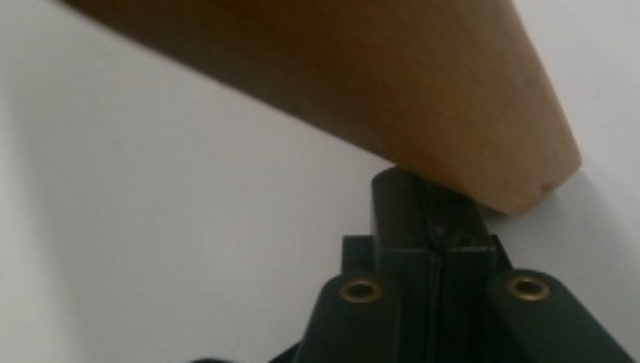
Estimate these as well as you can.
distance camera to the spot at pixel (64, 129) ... 6.2 inches
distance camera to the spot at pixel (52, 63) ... 6.6 inches
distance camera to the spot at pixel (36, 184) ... 5.9 inches
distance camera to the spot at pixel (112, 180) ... 5.8 inches
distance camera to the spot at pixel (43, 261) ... 5.5 inches
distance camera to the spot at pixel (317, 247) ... 5.1 inches
